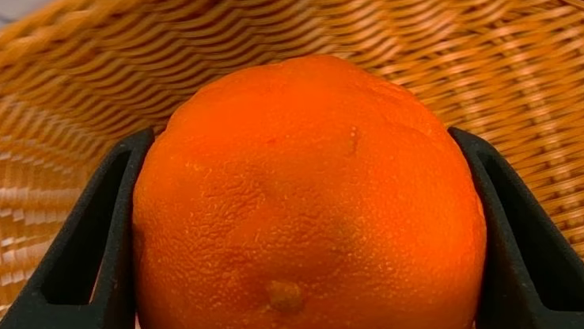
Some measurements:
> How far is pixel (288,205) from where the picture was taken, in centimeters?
8.1 centimeters.
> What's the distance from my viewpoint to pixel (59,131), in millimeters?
223 millimeters.
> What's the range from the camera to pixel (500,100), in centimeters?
22.9 centimeters.
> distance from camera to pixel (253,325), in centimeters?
8.2 centimeters.
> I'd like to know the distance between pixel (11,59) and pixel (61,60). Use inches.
0.7 inches.
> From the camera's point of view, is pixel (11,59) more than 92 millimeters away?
Yep.
